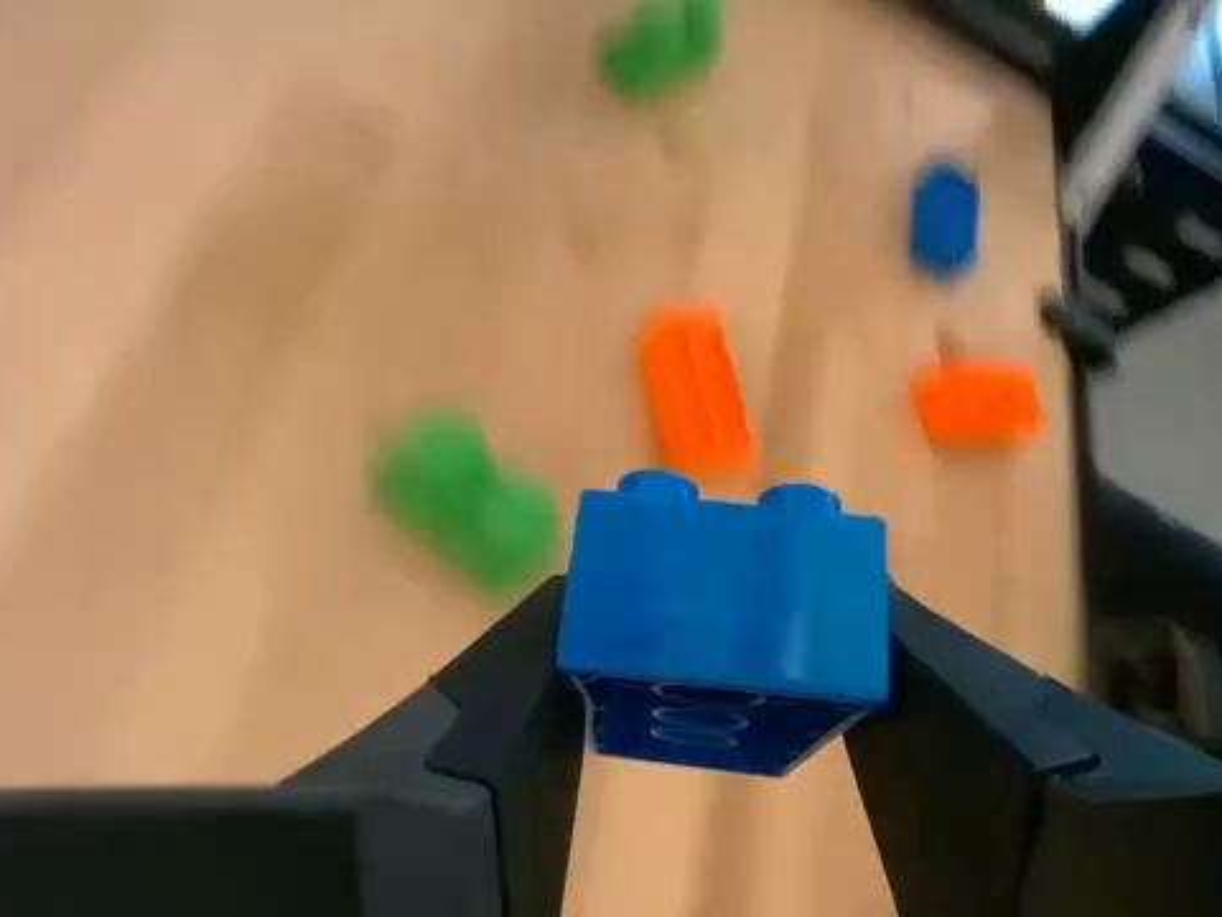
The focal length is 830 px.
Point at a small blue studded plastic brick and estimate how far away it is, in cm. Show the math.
Location: (729, 620)
Edges: (563, 608), (890, 640)
Apparent size = √((890 − 563)² + (640 − 608)²) = 329 px
Real size ≈ 3.1 cm
Distance = focal length × real size / apparent size = 830 × 3.1 / 329 = 7.8 cm
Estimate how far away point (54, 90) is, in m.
0.286
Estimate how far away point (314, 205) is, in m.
0.311
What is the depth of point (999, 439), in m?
0.407
